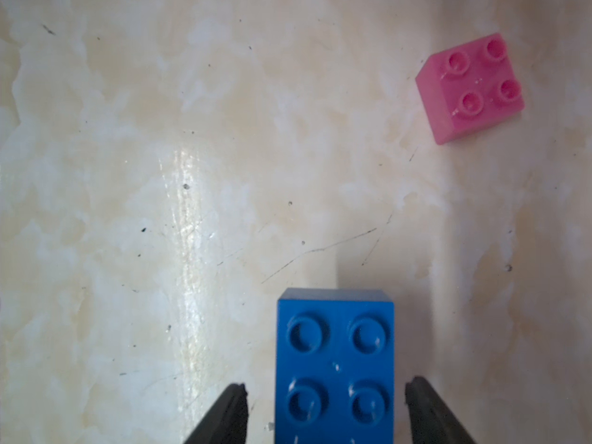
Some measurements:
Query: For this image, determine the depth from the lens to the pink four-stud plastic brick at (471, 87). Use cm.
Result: 12.0 cm, roughly.
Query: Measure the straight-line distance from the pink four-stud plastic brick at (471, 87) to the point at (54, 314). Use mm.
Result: Around 197 mm.
